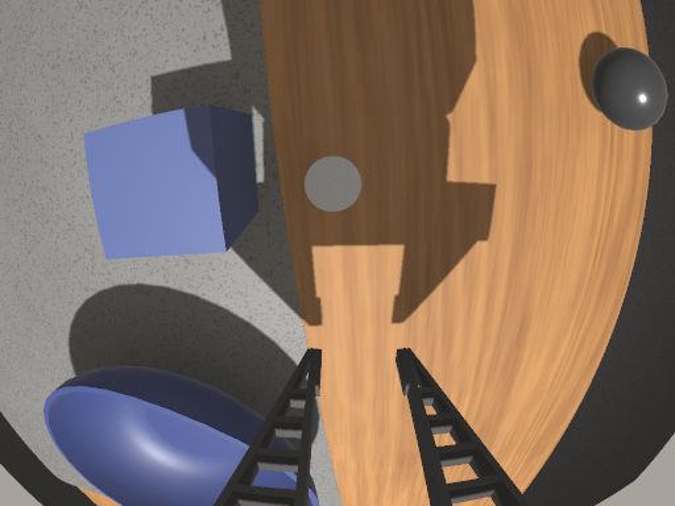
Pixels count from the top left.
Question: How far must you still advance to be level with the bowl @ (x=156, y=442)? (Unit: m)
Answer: 0.006

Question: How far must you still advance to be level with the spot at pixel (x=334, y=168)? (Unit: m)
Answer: 0.014

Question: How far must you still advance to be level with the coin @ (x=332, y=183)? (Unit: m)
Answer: 0.014

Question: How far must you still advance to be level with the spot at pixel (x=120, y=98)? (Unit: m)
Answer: 0.012

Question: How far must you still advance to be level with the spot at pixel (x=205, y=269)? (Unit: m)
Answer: 0.014

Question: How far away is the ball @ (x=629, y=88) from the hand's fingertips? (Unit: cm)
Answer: 15.5

